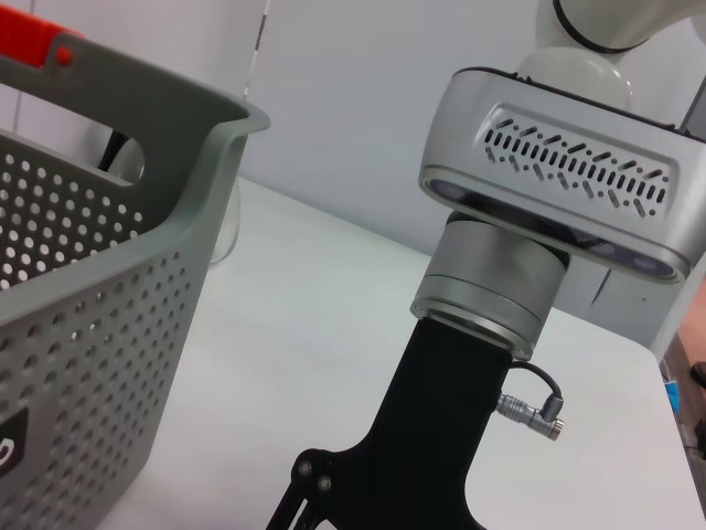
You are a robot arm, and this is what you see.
please estimate depth for the point at 95,287
(in centimetres)
about 20.8 centimeters
please estimate depth for the point at 664,507
(in centimetres)
about 47.7 centimeters
please estimate depth for the point at 53,427
(in centimetres)
about 21.8 centimeters
please estimate depth for the point at 230,369
(in centimetres)
about 46.0 centimeters
please estimate depth for the point at 299,380
(in centimetres)
about 47.4 centimeters
please estimate depth for the point at 328,147
(in centimetres)
about 86.9 centimeters
From the camera, how far is the point at 439,230? (in centimetres)
about 86.7 centimeters
What's the spatial distance between the point at 95,287 and the point at 664,507? (in centimetres)
about 43.5 centimeters
